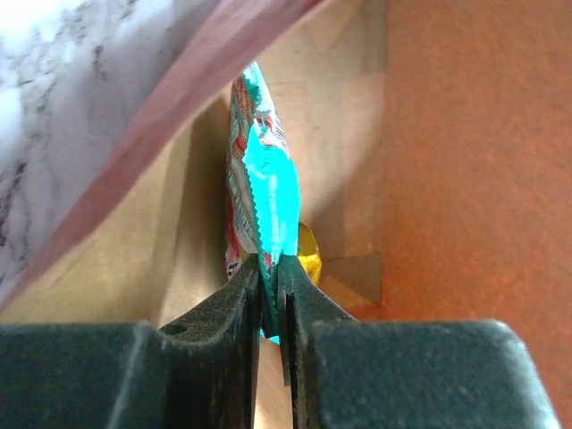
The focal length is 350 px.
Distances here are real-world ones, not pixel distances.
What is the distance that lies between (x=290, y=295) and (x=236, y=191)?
0.073 metres

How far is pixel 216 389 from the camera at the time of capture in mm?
54

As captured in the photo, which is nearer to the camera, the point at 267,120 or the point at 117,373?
the point at 117,373

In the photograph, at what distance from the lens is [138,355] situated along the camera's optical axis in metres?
0.032

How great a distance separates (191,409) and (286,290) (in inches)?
2.46

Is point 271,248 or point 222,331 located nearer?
point 222,331

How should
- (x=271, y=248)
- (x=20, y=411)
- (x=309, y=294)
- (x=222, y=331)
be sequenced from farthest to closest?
1. (x=271, y=248)
2. (x=309, y=294)
3. (x=222, y=331)
4. (x=20, y=411)

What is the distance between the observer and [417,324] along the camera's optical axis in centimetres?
3.4

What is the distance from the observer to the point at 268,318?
0.432 ft

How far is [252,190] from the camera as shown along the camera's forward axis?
5.63 inches

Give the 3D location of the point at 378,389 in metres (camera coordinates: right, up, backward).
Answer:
(0.008, -0.015, -0.030)

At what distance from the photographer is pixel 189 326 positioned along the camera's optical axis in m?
0.075

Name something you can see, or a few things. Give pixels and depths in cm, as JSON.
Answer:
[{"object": "teal packet", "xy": [268, 192], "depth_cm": 14.5}]

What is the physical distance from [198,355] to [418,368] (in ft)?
0.085

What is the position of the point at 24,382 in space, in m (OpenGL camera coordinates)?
(-0.023, -0.015, -0.031)

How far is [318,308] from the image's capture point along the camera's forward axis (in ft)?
0.283

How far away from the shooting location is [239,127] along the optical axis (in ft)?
0.512
